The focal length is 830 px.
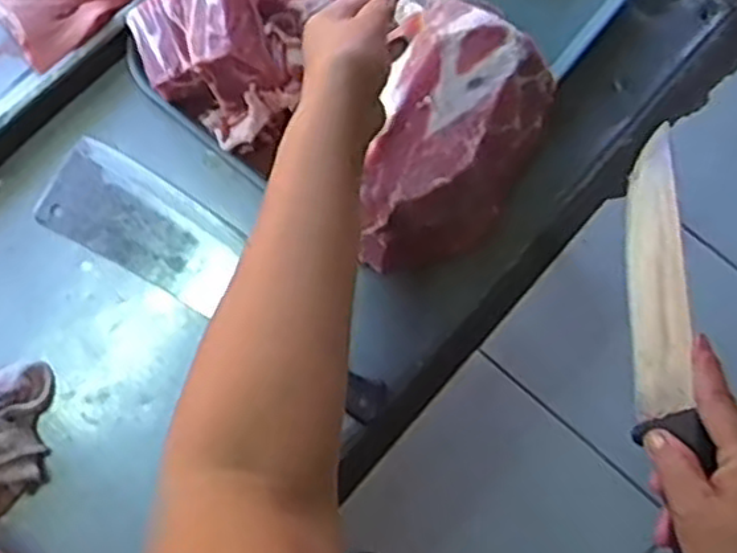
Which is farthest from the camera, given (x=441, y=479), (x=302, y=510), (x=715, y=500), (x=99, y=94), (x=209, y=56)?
(x=441, y=479)

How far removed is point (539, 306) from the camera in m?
1.414

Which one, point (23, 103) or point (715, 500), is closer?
point (715, 500)

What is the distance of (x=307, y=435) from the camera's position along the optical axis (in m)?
0.385

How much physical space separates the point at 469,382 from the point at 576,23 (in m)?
0.737

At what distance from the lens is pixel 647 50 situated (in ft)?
2.721

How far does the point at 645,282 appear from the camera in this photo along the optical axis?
0.591m

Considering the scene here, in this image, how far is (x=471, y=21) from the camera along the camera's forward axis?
0.696m

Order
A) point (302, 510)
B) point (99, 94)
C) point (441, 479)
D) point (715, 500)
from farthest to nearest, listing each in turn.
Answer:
1. point (441, 479)
2. point (99, 94)
3. point (715, 500)
4. point (302, 510)

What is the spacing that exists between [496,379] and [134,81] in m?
0.880

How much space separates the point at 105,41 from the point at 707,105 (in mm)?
1204

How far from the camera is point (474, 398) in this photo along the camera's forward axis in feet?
4.730

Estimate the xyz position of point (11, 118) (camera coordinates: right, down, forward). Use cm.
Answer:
(-31.9, -14.1, 70.4)

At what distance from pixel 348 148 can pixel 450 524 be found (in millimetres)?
1079

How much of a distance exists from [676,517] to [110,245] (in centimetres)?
49.3

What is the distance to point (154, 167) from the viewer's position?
0.748m

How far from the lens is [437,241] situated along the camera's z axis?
709 mm

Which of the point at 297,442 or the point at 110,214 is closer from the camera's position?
the point at 297,442

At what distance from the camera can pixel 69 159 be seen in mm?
742

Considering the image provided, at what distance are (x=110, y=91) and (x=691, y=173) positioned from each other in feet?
4.000

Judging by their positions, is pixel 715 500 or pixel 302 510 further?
pixel 715 500

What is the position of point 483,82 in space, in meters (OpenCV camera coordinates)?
(0.093, -0.159, 0.690)

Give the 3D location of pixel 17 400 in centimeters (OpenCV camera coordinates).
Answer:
(-29.9, 10.7, 68.6)
